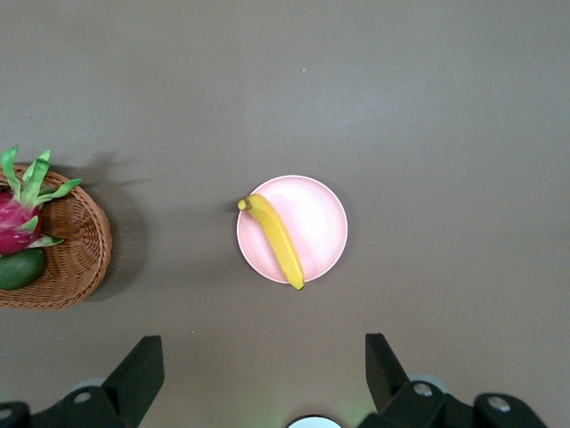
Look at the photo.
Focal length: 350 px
* **measured depth of the spot at (370, 119):** 60.7 centimeters
* **viewer distance to the spot at (522, 184):** 62.8 centimeters
* **the spot at (555, 397) depth value:** 70.1 centimeters
* **larger camera distance the spot at (533, 343) or the spot at (427, 39):** the spot at (533, 343)
